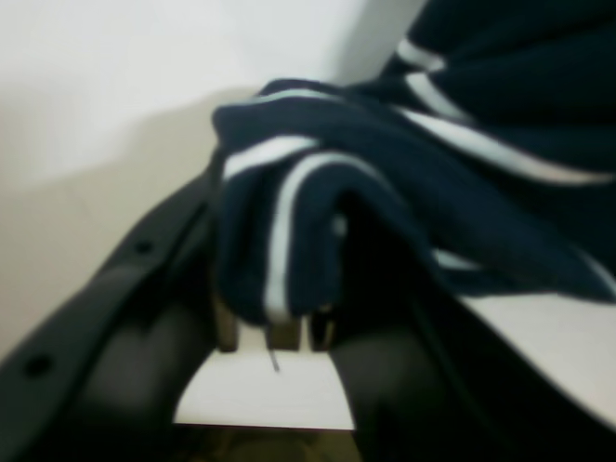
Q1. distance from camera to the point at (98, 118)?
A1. 160 mm

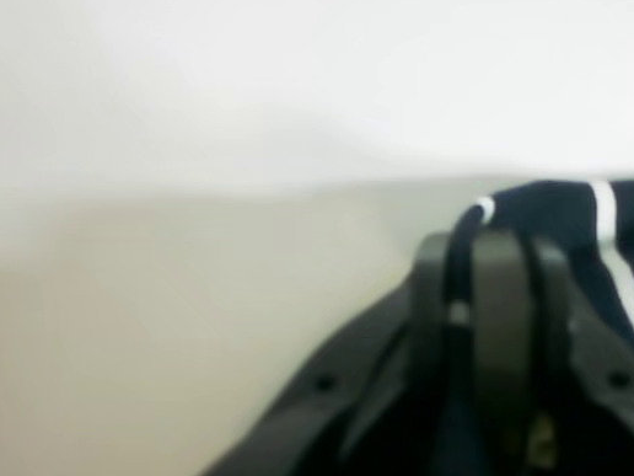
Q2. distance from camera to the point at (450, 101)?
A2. 129 mm

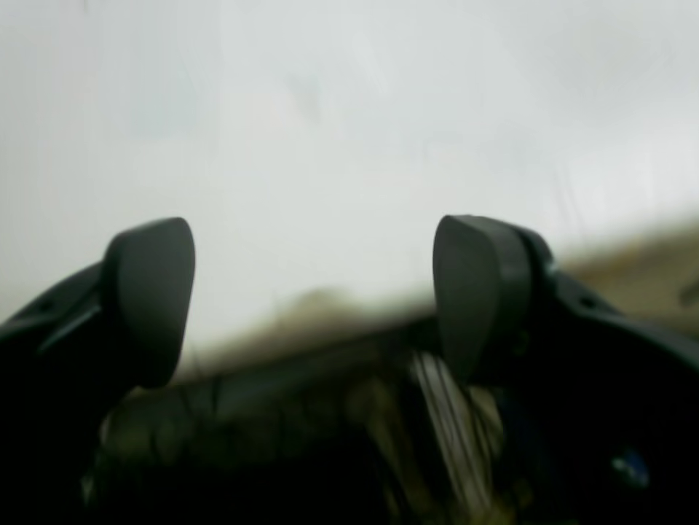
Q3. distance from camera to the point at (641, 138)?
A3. 165 mm

